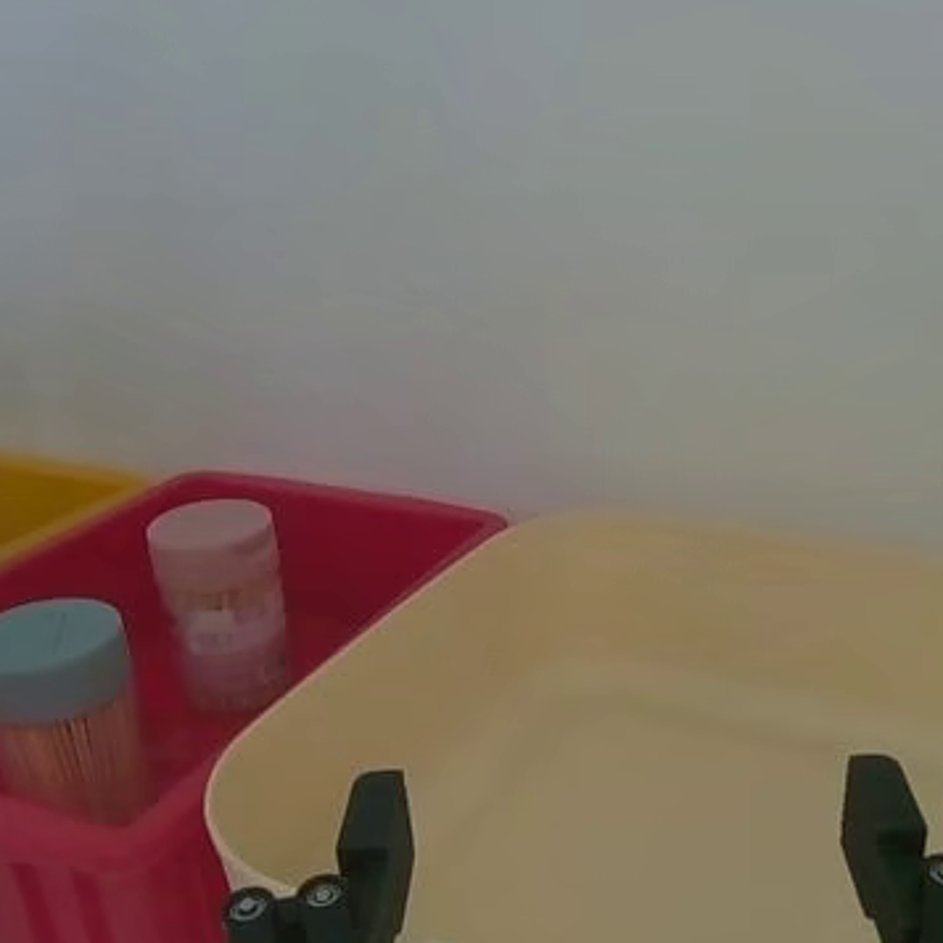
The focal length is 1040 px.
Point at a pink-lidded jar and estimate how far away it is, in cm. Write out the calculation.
Position in the image: (215, 550)
Edges: (205, 503), (242, 709)
Size in pixels = sqrt((242 - 205)**2 + (709 - 503)**2) = 209 px
Actual size ~ 8.8 cm
Depth = focal length * actual size / size in pixels = 1040 * 8.8 / 209 = 43.8 cm
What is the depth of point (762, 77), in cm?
38.2
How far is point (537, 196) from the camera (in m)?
0.426
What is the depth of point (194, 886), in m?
0.288
